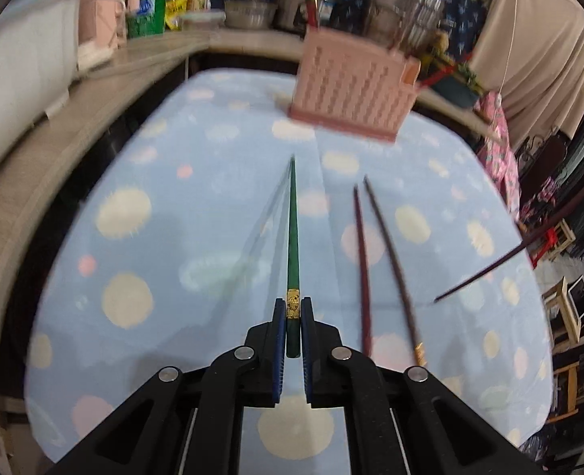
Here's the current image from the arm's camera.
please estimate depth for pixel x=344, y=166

Approx. 301 millimeters

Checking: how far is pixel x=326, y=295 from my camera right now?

Approx. 201 millimeters

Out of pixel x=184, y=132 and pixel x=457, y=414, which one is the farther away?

Pixel x=184, y=132

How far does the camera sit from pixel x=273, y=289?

Approx. 195 millimeters

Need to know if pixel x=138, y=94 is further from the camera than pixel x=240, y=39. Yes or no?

No

